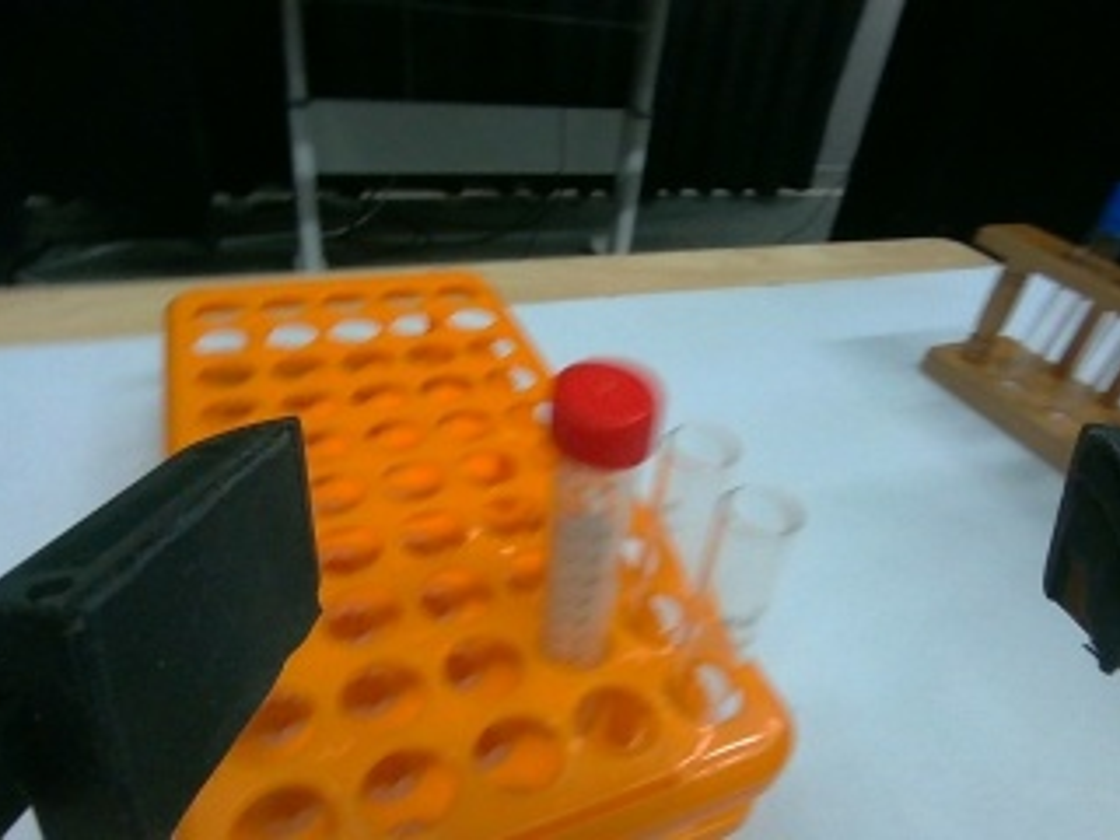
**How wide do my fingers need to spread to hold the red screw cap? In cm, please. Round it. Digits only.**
2

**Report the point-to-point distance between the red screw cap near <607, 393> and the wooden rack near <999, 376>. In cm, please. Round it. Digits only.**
33

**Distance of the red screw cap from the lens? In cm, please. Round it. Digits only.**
14

